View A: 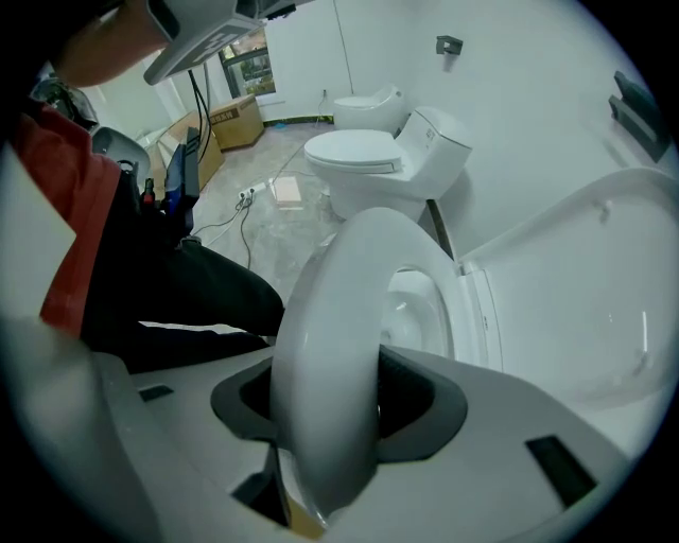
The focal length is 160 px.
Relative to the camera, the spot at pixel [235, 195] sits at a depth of 1081 mm.
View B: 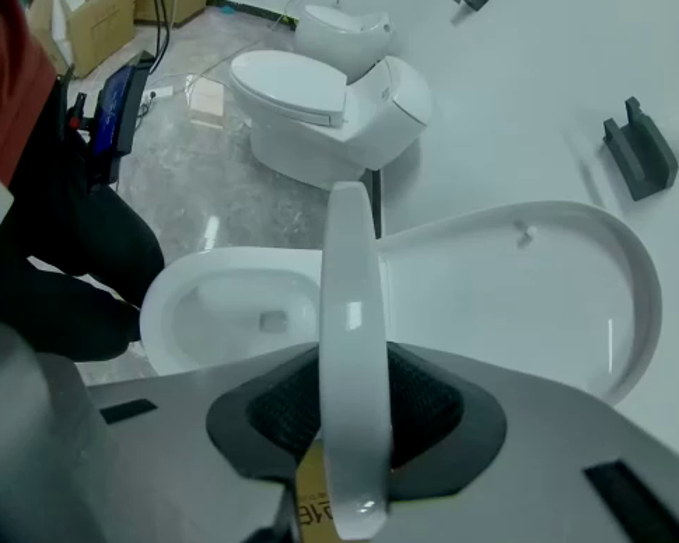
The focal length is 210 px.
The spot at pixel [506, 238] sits 282 mm from the camera.
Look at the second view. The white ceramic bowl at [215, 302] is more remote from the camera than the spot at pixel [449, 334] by 200 mm.
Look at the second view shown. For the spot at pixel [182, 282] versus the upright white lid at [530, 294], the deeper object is the spot at pixel [182, 282].
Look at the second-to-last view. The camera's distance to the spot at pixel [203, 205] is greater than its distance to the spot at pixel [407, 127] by 416 mm.
